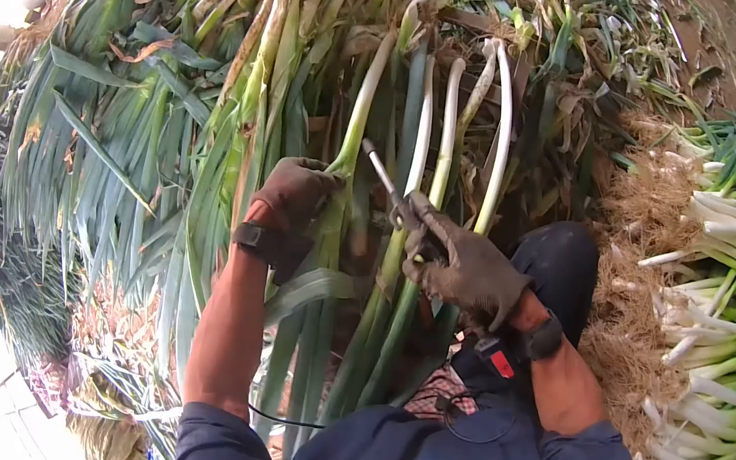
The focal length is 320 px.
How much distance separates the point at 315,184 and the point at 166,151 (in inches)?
12.64

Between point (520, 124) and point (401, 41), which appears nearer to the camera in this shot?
point (401, 41)

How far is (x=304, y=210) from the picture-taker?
390 mm

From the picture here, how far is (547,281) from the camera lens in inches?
12.78

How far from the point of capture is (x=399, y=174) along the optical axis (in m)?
0.513

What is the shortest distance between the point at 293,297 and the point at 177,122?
386 millimetres

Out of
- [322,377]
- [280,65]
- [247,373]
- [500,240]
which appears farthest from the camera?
[500,240]

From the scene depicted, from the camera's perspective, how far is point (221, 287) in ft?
1.048

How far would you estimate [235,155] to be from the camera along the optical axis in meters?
0.444

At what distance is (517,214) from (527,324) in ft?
1.896

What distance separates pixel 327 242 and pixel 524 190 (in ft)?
2.002

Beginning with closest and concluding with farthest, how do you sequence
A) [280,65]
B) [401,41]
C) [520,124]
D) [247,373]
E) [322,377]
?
[247,373], [322,377], [280,65], [401,41], [520,124]

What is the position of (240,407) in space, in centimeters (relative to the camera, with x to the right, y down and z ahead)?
(-12.6, 18.6, 27.2)

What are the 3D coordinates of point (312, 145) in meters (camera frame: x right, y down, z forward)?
(-0.094, -0.146, 0.530)

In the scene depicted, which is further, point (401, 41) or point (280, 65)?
point (401, 41)

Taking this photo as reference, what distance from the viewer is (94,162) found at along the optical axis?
41.5 cm

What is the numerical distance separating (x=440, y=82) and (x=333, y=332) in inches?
18.87

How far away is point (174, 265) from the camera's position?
49.1 centimetres

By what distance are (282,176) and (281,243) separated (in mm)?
82

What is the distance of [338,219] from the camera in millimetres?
432

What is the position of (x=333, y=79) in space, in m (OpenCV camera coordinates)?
(-0.064, -0.300, 0.579)

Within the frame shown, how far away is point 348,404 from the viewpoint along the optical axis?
0.369 m
